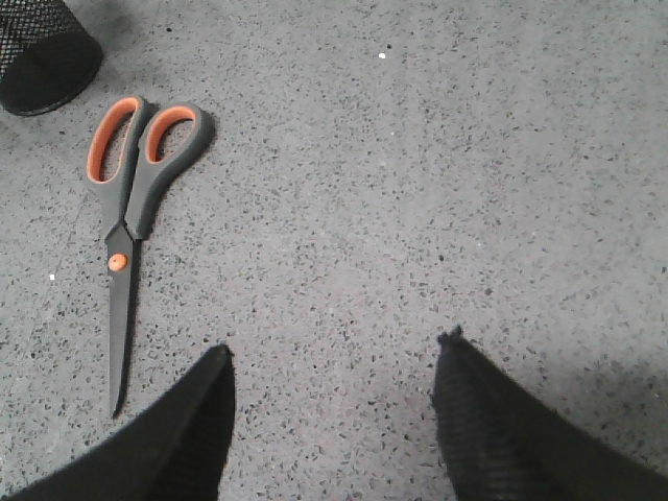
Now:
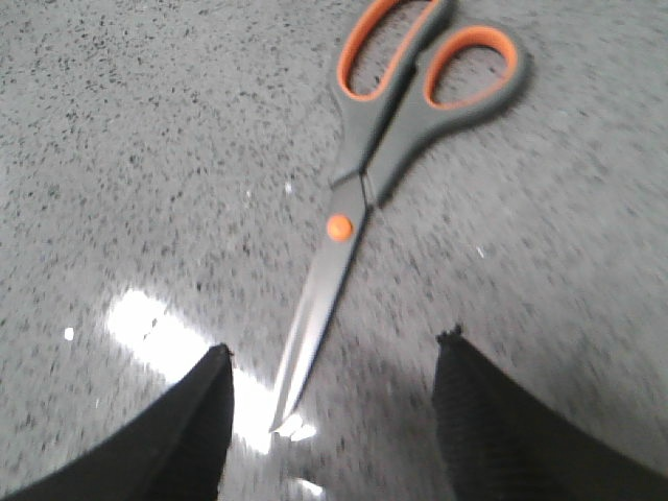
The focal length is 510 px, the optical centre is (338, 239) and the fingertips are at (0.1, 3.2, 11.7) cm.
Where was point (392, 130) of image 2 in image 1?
[134, 189]
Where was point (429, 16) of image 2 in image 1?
[135, 117]
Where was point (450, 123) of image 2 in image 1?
[170, 168]
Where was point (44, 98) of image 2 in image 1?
out of view
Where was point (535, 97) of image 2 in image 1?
[224, 133]
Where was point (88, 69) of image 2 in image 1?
out of view
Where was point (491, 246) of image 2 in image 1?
[225, 225]
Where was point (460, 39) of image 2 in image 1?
[161, 120]
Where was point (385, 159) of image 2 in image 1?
[135, 207]
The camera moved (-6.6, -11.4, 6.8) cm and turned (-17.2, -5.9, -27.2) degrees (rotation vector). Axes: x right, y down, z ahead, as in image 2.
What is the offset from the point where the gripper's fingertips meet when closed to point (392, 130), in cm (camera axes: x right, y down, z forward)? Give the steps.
Match in image 1: (134, 189)
Lens distortion: small
With the camera's turn undone = (134, 189) rotated by (17.2, 5.9, 27.2) degrees = (259, -51)
Disparity in y = -51 − 130 = -181 px
Pixels from centre = -51 − 239 = -290 px
Depth = (focal length × move down − pixels from centre × move ahead) ÷ disparity = (510 × (-11.4) − (-290) × 6.8) ÷ (-181) = (-5814 − (-1972)) ÷ (-181) = -3842 ÷ (-181) = 21.2 cm
Right of the camera = (x − centre x) × depth ÷ focal length = (392 − 338) × 21.2 ÷ 510 = 2.2 cm
Down from the camera = (y − centre y) × depth ÷ focal length = (130 − 239) × 21.2 ÷ 510 = -4.5 cm
Offset = (right, down, depth) − fingertips = (2.2, -4.5, 21.2) − (0.1, 3.2, 11.7) = (2.1, -7.7, 9.5) cm
Between the fingers? no
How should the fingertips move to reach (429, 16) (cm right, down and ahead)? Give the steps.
Match in image 1: (135, 117)
Lens distortion: small
With the camera's turn undone = (135, 117) rotated by (17.2, 5.9, 27.2) degrees = (291, -133)
Disparity in y = -133 − 16 = -149 px
Pixels from centre = -133 − 239 = -372 px
Depth = (focal length × move down − pixels from centre × move ahead) ÷ disparity = (510 × (-11.4) − (-372) × 6.8) ÷ (-149) = (-5814 − (-2529.6)) ÷ (-149) = -3284.4 ÷ (-149) = 22.0 cm
Right of the camera = (x − centre x) × depth ÷ focal length = (429 − 338) × 22.0 ÷ 510 = 3.9 cm
Down from the camera = (y − centre y) × depth ÷ focal length = (16 − 239) × 22.0 ÷ 510 = -9.6 cm
Offset = (right, down, depth) − fingertips = (3.9, -9.6, 22.0) − (0.1, 3.2, 11.7) = (3.8, -12.8, 10.3) cm
Between the fingers? no
